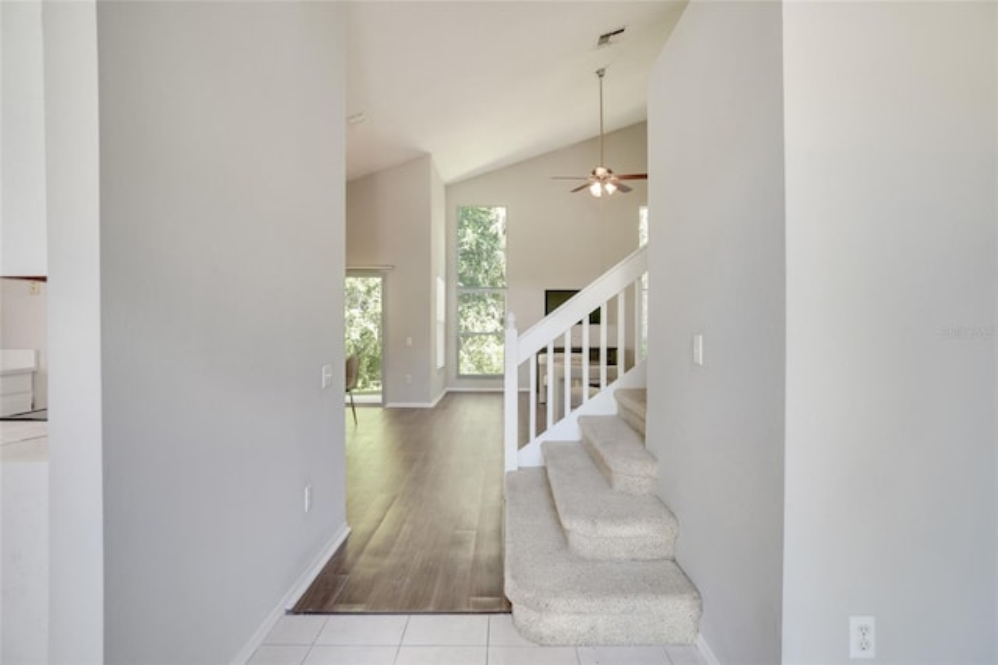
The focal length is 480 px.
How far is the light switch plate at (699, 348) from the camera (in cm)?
194.4
